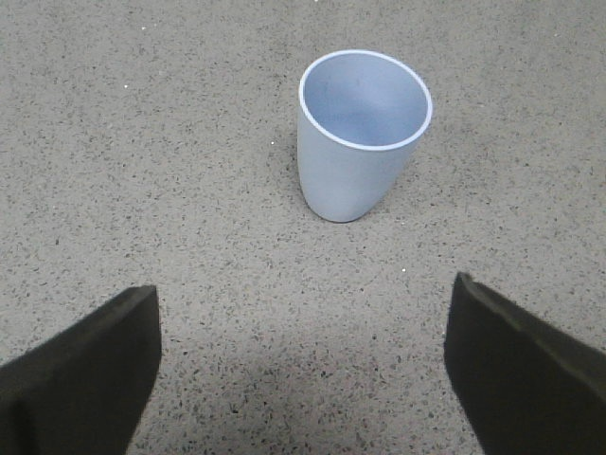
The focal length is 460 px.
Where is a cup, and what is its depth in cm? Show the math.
Position in the image: (365, 104)
Edges: (365, 50), (365, 212)
Apparent size = 212 - 50 = 162 px
Actual size ≈ 10.8 cm
Depth = focal length · actual size / apparent size = 460 · 10.8 / 162 = 30.7 cm
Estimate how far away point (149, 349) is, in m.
0.10
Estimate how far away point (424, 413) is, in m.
0.28
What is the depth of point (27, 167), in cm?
34.4
